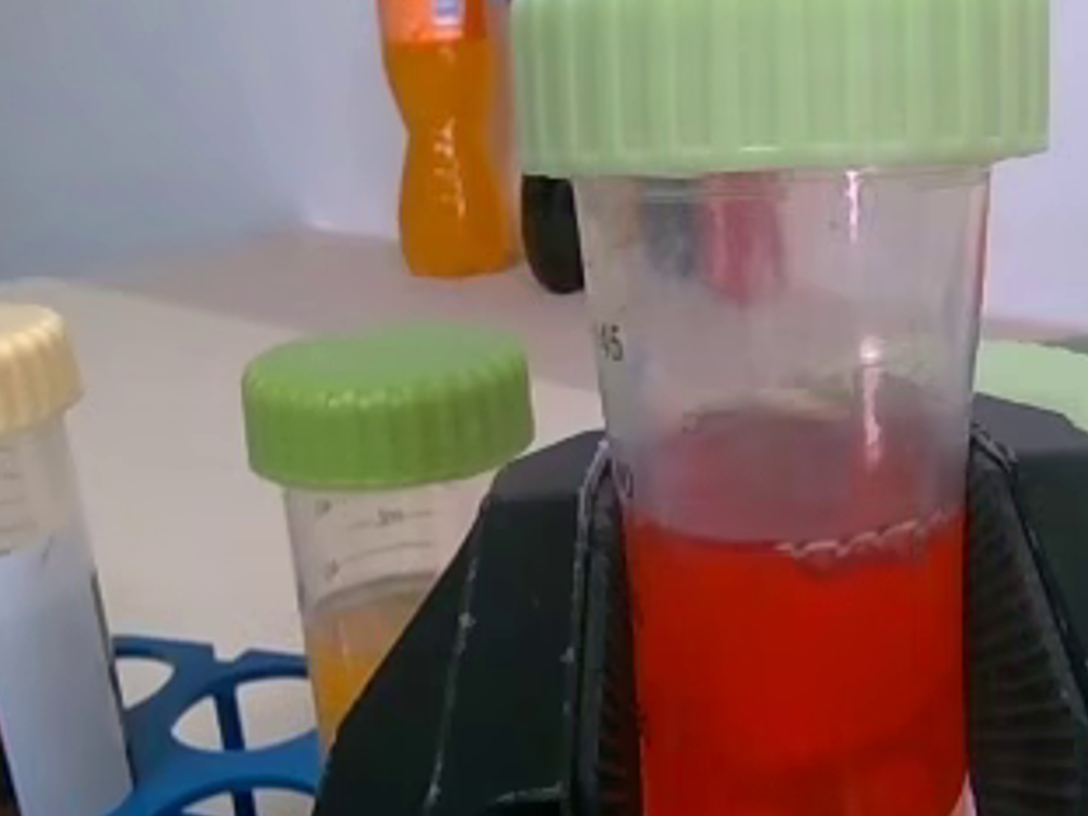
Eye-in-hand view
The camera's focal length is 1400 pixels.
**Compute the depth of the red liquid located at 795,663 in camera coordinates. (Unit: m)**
about 0.083 metres

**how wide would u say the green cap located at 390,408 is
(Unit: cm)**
about 3.4 centimetres

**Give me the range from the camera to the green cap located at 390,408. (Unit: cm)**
about 16.1 centimetres

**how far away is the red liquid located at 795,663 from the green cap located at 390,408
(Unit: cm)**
about 8.9 centimetres

